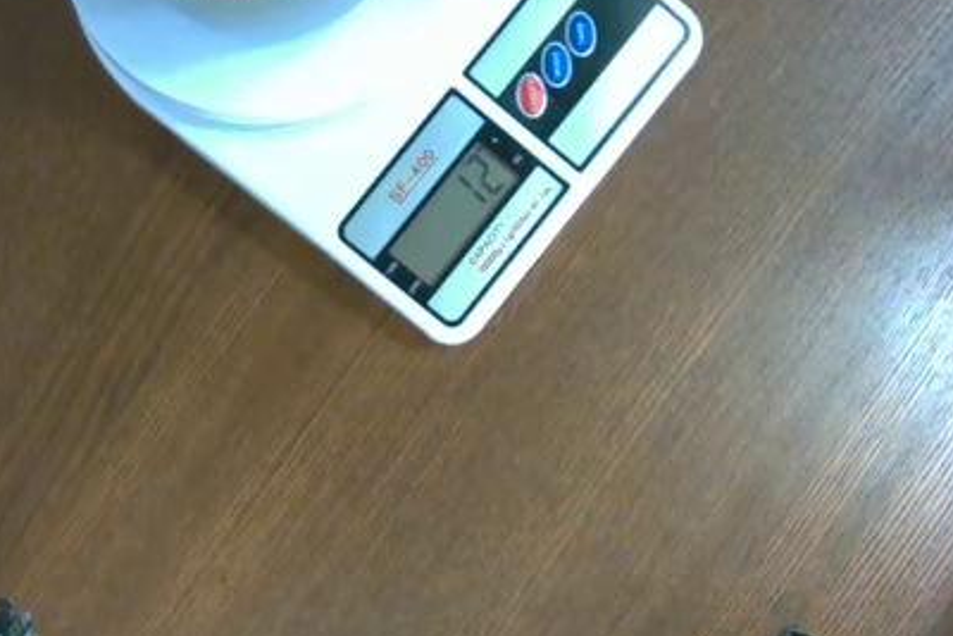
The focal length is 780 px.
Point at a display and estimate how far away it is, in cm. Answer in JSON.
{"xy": [465, 201], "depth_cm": 27.9}
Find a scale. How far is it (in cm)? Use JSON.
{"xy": [418, 98], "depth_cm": 27.7}
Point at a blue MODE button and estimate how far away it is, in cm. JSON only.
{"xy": [582, 25], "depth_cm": 27.9}
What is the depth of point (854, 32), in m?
0.29
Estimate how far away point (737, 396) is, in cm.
29.1
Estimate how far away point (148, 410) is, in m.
0.30
